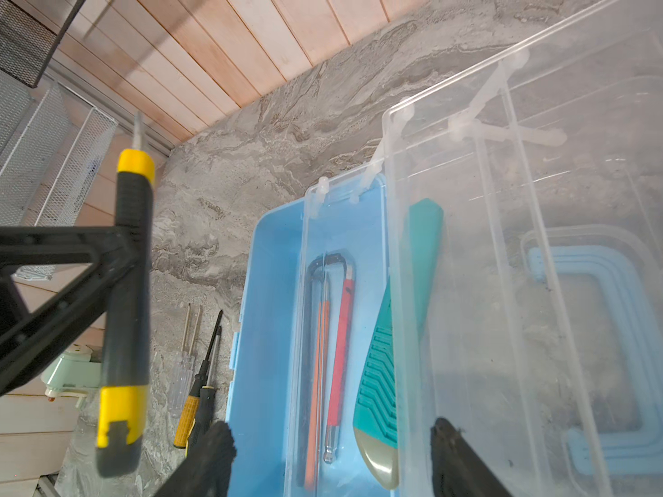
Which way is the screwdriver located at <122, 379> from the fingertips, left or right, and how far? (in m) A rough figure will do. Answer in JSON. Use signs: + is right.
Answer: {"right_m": -0.08}
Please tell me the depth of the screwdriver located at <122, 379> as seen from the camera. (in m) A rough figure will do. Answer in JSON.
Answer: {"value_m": 0.12}
